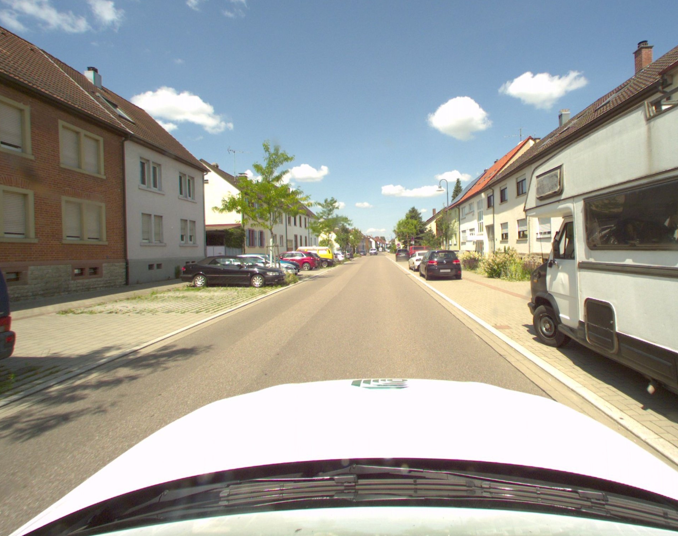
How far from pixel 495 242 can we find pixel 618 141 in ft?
88.1

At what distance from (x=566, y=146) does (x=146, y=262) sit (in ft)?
65.4

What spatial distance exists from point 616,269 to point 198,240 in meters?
24.7

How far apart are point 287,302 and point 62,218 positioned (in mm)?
10033

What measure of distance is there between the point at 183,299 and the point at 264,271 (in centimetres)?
393

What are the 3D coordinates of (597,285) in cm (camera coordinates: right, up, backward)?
(280, -19, -348)

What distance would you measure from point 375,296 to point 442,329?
4.91 m

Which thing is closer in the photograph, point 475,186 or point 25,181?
point 25,181

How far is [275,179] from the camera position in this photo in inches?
723

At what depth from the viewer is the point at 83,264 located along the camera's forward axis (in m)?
15.3

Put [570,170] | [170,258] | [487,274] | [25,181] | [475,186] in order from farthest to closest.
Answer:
[475,186]
[170,258]
[487,274]
[25,181]
[570,170]

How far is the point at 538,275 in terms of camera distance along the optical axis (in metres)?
5.18

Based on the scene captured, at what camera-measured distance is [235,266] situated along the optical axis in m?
15.9

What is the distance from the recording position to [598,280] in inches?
135

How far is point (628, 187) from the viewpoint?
283 centimetres

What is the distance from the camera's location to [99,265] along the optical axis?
16.1 metres

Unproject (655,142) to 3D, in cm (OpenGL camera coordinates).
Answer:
(262, 102, -254)

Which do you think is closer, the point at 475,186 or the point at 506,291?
the point at 506,291

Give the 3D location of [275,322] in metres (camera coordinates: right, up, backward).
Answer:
(-1.36, -1.17, -7.90)

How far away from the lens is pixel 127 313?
9962mm

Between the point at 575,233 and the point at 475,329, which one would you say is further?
the point at 475,329

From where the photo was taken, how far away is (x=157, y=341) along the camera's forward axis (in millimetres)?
6839

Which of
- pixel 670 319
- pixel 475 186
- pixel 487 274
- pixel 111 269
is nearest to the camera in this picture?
pixel 670 319
